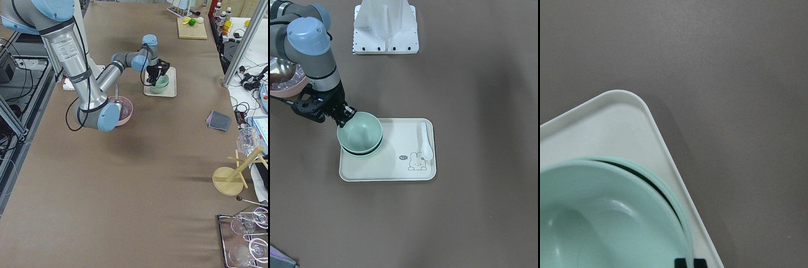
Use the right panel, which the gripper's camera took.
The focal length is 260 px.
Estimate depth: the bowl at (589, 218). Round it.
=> 22 centimeters.
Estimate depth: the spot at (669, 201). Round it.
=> 23 centimeters.
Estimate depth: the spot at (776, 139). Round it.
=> 24 centimeters.
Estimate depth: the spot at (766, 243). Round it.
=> 23 centimeters.
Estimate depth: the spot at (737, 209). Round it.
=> 24 centimeters.
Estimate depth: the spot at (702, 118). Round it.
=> 25 centimeters.
